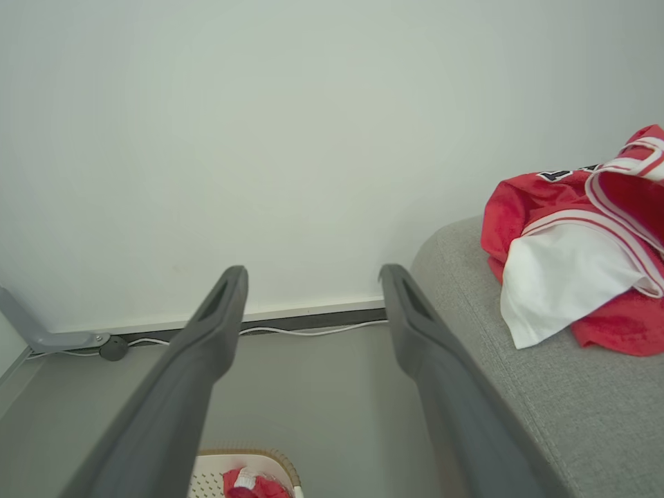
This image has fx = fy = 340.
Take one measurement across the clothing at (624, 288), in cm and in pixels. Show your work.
True size ≈ 15.3 cm
Edges: (579, 169), (649, 354)
Size in pixels = sqrt((649 - 579)^2 + (354 - 169)^2) = 198 px
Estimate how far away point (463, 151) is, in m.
0.553
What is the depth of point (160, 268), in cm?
68.9
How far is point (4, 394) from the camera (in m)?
0.684
